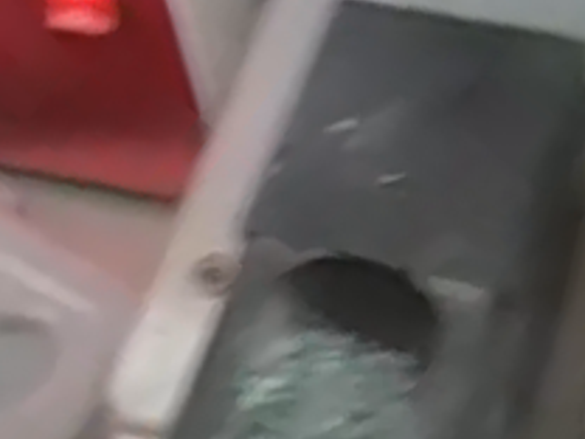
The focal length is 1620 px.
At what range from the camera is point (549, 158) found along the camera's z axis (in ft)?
1.01

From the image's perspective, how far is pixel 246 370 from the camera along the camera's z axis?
31.8cm

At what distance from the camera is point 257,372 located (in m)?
0.32

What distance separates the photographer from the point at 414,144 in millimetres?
311

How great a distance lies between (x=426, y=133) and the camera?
312 mm

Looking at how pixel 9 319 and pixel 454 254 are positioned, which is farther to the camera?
pixel 9 319

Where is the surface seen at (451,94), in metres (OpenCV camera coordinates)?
(0.031, -0.025, 0.317)

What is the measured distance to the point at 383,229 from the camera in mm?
303

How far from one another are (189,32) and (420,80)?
0.531ft

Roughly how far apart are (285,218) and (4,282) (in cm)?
19.4

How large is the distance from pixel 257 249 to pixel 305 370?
4.8 cm

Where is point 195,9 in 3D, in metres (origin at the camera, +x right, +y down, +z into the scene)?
(-0.027, -0.060, 0.466)

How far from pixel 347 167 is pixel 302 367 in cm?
5.4

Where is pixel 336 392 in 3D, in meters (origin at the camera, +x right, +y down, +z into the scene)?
(0.009, 0.037, 0.347)

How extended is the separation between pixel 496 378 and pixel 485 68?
2.62 inches

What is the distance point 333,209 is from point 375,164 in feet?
0.04

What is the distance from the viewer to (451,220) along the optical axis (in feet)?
0.99

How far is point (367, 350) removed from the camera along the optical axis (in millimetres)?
353

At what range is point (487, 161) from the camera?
1.013ft
